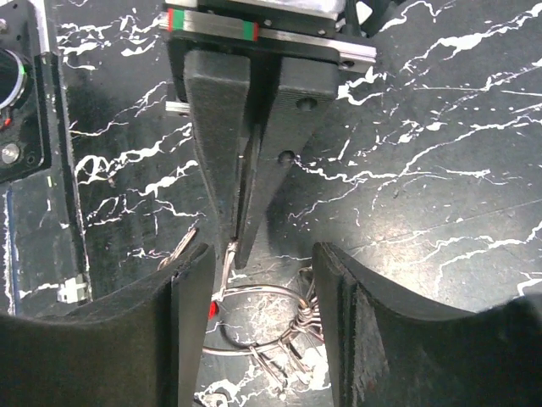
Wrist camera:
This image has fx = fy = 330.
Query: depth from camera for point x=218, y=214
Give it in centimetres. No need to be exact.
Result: 17
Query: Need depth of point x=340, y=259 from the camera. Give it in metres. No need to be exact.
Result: 0.12
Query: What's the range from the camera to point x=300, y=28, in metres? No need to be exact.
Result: 0.12
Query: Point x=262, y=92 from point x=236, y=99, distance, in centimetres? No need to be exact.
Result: 2
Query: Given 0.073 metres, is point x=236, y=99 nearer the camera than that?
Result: no
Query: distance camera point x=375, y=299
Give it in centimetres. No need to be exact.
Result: 8
